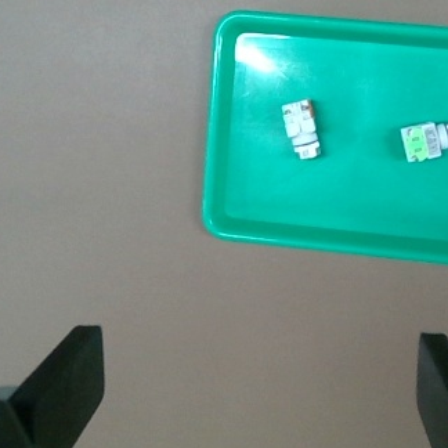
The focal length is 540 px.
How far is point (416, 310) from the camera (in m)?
0.622
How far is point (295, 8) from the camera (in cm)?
58.9
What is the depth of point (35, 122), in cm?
62.8
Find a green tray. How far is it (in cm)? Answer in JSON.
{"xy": [375, 78], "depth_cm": 59.1}
